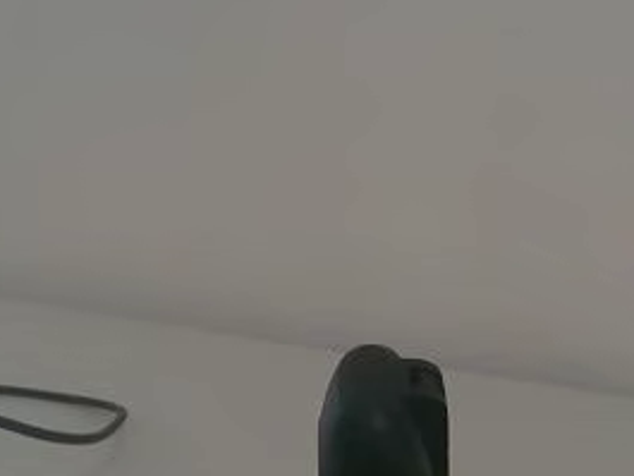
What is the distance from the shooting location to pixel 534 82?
51.4 cm

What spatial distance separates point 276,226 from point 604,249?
0.202m

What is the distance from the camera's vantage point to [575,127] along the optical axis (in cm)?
51.2

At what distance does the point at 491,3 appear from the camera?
51.1 cm

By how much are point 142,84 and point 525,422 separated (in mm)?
317

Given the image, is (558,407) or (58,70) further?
(58,70)

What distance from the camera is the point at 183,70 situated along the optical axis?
596 mm

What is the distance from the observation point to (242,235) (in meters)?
0.614

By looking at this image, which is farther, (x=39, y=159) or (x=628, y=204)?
(x=39, y=159)

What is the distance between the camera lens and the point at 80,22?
2.019 feet

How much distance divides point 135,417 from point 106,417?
0.051 ft

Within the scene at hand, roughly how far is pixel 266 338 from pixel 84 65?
0.692 ft

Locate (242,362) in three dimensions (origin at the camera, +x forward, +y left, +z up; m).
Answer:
(0.550, 0.043, -0.074)

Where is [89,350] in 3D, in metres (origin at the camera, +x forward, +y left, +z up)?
(0.577, 0.139, -0.070)

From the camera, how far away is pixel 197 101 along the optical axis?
0.599 metres

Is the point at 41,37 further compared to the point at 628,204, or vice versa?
the point at 41,37

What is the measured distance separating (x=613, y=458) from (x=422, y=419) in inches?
12.98

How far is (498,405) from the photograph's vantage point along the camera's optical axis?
1.668 ft

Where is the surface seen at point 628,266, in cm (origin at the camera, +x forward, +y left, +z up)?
(52.0, -17.3, -1.6)

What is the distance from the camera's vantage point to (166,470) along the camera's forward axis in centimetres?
43.2

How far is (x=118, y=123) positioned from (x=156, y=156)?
0.033 m
